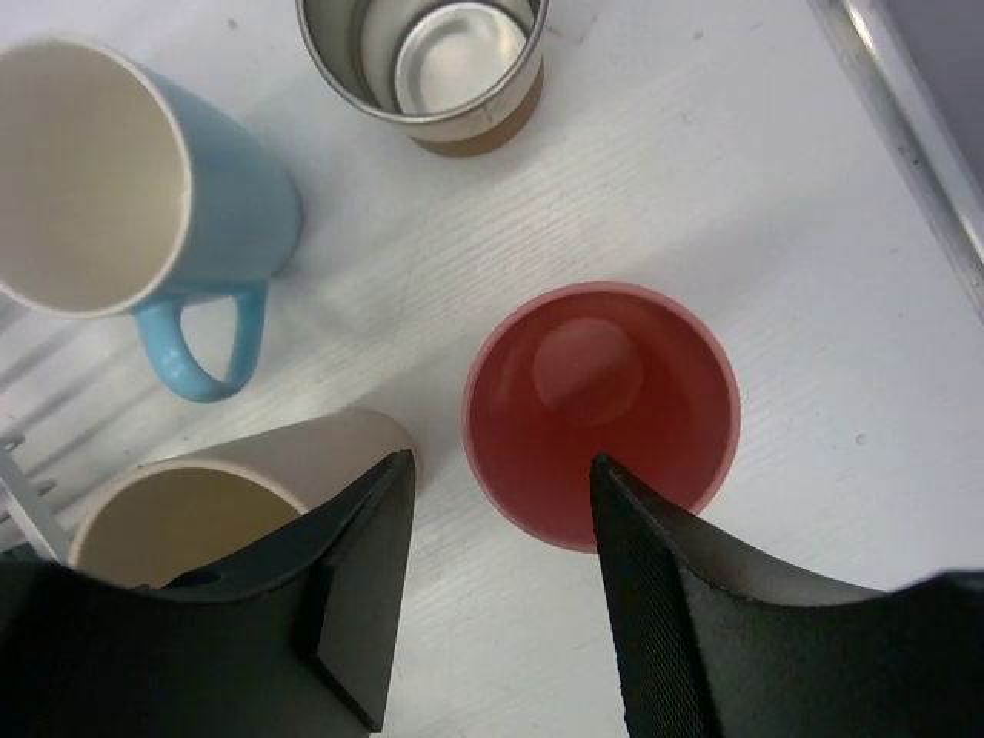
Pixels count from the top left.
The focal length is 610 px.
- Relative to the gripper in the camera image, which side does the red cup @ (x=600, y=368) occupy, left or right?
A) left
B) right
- B
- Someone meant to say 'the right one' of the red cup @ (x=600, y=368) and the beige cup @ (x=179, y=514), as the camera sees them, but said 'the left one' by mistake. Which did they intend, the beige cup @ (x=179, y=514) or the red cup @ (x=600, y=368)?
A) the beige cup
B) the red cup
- B
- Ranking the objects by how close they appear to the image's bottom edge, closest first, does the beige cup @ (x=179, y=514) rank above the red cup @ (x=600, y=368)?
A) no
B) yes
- B
